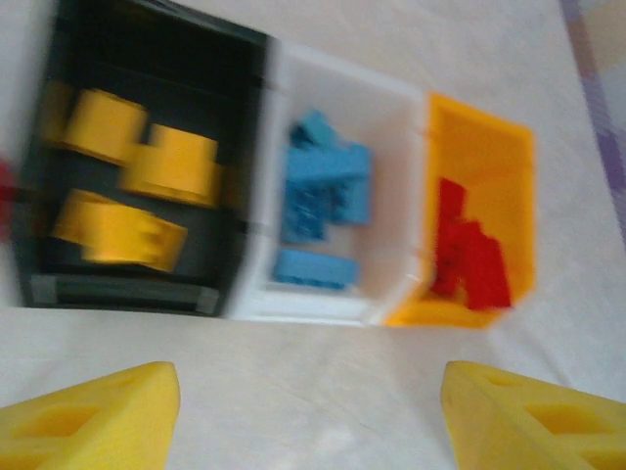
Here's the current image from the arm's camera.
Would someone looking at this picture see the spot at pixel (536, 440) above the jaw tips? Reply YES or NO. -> NO.
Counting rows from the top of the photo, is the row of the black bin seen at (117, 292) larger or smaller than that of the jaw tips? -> Smaller.
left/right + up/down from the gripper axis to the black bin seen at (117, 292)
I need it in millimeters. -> left: 112, down: 56
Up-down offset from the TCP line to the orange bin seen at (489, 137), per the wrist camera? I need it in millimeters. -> up: 5
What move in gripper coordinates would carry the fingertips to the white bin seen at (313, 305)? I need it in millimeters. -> right: 4, down: 92, forward: 156
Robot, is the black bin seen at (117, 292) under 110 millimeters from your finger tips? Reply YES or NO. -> NO.
